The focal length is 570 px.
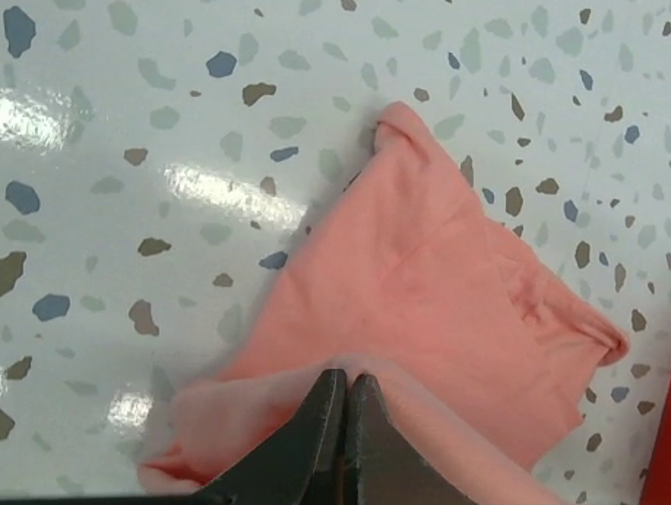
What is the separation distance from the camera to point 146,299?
11.39 inches

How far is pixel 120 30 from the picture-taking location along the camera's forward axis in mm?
285

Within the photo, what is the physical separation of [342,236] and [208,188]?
2.90 inches

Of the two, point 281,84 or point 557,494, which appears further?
point 557,494

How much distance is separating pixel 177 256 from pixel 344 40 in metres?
0.150

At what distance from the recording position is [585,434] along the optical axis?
0.395m

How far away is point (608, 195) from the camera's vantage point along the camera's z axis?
0.398 metres

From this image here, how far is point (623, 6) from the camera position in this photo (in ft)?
1.312

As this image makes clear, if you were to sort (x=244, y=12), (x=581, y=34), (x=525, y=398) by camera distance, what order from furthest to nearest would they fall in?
(x=581, y=34)
(x=525, y=398)
(x=244, y=12)

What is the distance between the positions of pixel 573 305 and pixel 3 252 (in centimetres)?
31.7

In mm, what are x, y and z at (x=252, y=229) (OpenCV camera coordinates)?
(-44, -12, 308)

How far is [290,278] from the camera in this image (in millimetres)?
305

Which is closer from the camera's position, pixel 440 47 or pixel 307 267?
pixel 307 267

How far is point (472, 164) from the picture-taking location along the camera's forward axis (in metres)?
0.356

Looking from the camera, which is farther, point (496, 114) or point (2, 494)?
point (496, 114)

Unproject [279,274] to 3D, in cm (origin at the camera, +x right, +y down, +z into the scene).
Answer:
(-2.9, 1.2, 30.8)

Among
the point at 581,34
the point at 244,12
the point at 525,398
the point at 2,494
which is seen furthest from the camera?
the point at 581,34

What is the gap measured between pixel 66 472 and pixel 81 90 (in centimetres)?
18.1

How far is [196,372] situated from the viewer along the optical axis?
29.8cm

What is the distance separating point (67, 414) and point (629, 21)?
1.429ft

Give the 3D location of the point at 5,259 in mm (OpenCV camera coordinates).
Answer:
(-149, 4, 268)

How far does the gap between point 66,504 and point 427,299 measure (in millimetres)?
303

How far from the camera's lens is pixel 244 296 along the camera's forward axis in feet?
1.007
